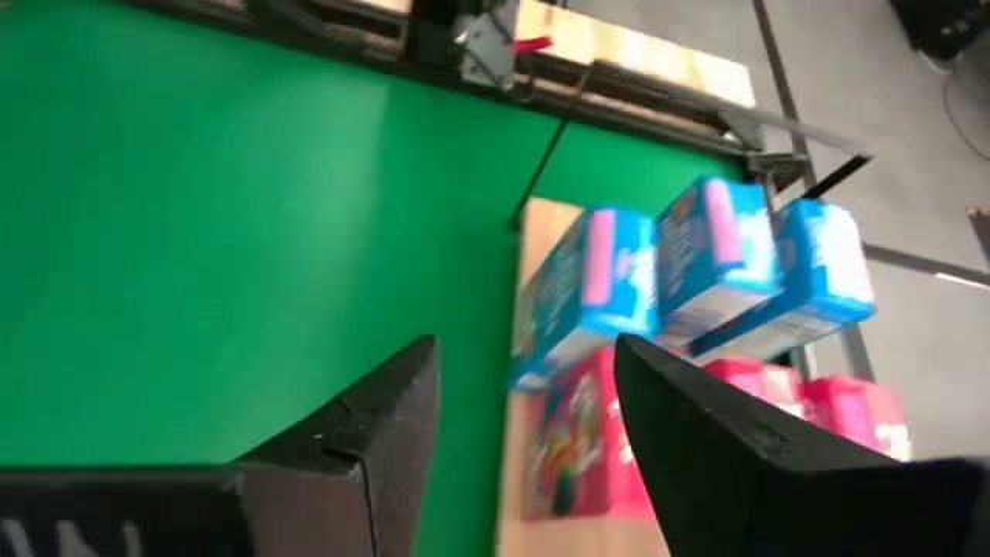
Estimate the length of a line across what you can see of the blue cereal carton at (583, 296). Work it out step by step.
True span ≈ 7.6 cm
Edge pixels: (583, 212), (583, 356)
Apparent span = 356 - 212 = 144 px
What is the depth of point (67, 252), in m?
0.346
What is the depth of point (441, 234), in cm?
42.9
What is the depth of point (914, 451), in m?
1.510
